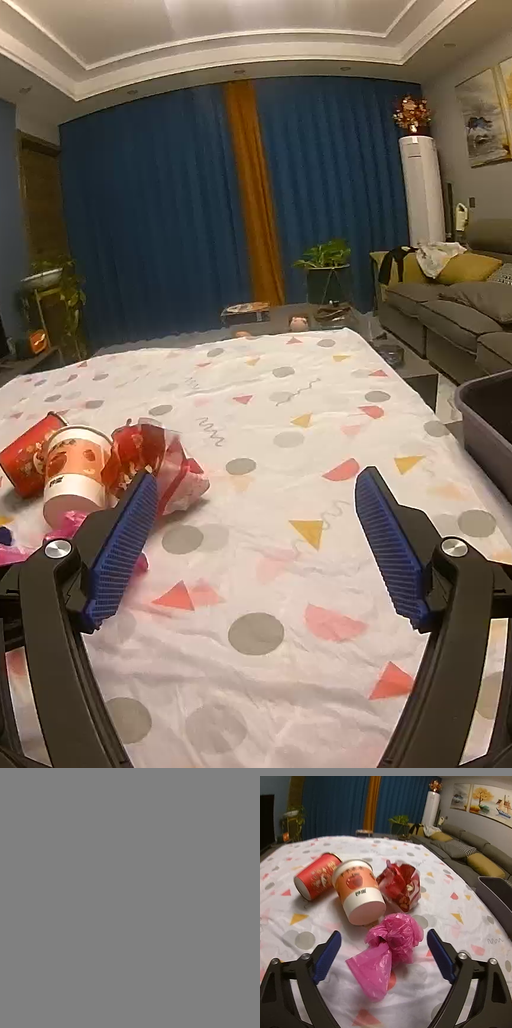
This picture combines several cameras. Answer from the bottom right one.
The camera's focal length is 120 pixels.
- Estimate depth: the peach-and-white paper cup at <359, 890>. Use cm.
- 14.4 cm
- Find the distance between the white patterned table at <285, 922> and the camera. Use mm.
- 145 mm
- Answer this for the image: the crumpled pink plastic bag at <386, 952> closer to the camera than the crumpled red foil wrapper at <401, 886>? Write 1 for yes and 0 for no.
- 1
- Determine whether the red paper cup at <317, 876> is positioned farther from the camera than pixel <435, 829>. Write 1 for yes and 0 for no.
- 0
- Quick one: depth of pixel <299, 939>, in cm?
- 13.3 cm
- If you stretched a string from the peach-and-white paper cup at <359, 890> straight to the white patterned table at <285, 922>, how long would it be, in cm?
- 13.7 cm
